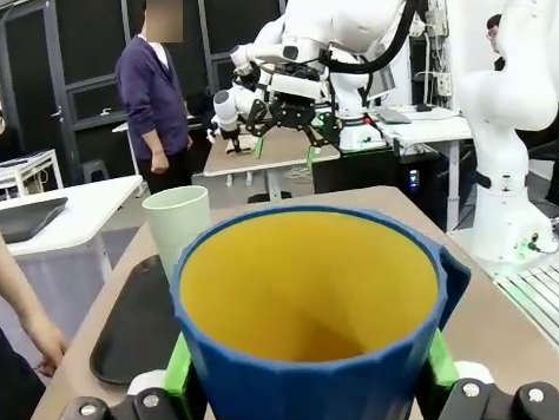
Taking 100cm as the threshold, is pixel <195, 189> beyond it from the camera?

no

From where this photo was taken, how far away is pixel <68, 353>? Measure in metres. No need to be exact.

approx. 0.50m

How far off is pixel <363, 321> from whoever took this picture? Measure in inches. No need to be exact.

approx. 6in

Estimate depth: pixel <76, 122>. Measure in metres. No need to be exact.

approx. 4.36m

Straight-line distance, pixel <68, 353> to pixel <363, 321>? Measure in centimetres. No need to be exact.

approx. 50cm

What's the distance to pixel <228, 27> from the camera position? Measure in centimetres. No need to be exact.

approx. 429cm

